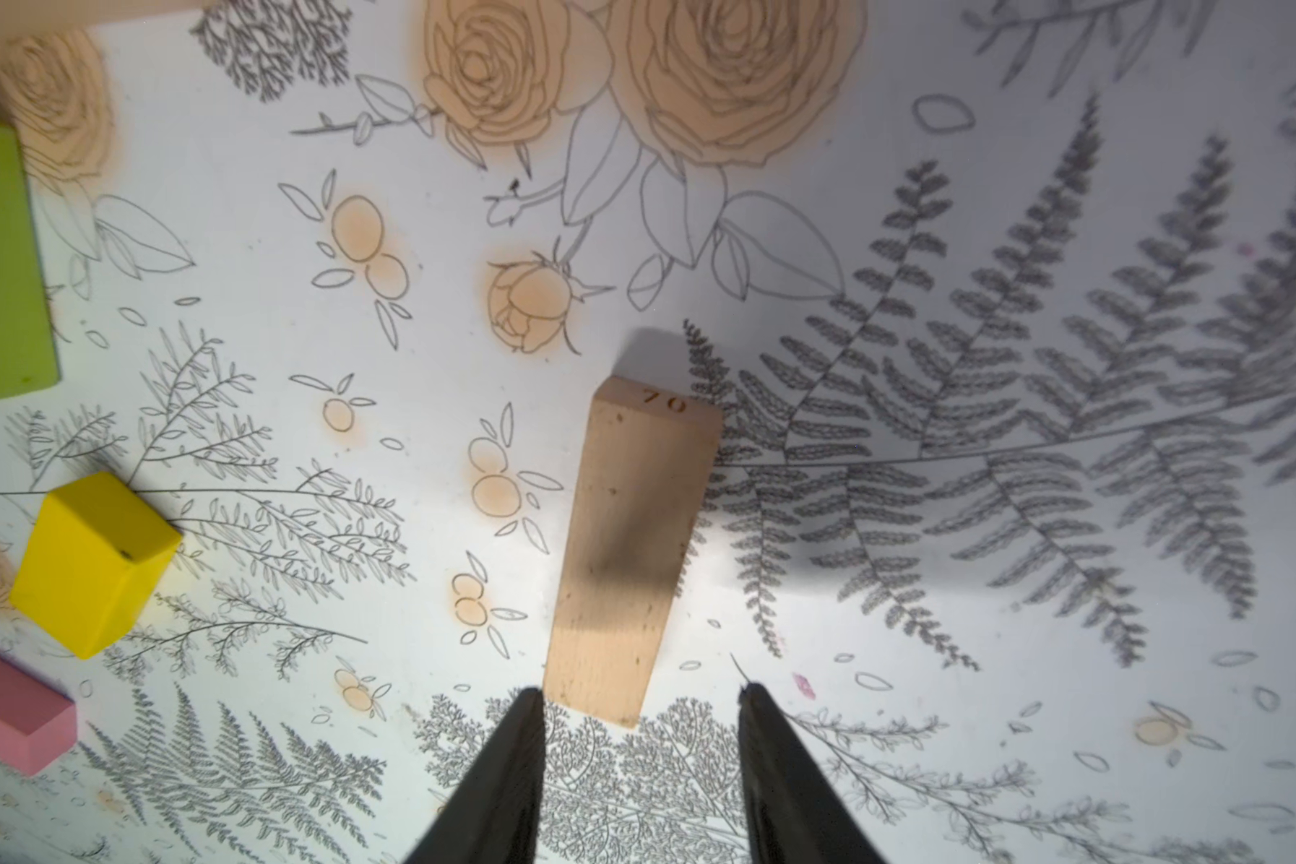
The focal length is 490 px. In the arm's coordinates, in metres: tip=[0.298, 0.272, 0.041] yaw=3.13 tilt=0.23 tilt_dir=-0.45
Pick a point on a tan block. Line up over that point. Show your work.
Tan block: at (633, 547)
Where the gripper would land: (653, 652)
Offset right in the image ~ -0.005 m
Offset up in the image ~ 0.024 m
Image right, in the arm's axes = (cos(yaw), sin(yaw)) = (cos(3.13), sin(3.13)) = (-1.000, 0.012)
Image up, in the arm's axes = (-sin(yaw), cos(yaw)) = (-0.012, -1.000)
Move = offset right * image right + offset up * image up = -0.005 * (-1.000, 0.012) + 0.024 * (-0.012, -1.000) = (0.005, -0.024) m
Goal = tip + move = (0.298, 0.272) + (0.005, -0.024) = (0.303, 0.248) m
Distance to move = sqrt(0.005**2 + (-0.024)**2) = 0.025 m
Lined up before the move (within 0.02 m)? 0.025 >= 0.02, so no
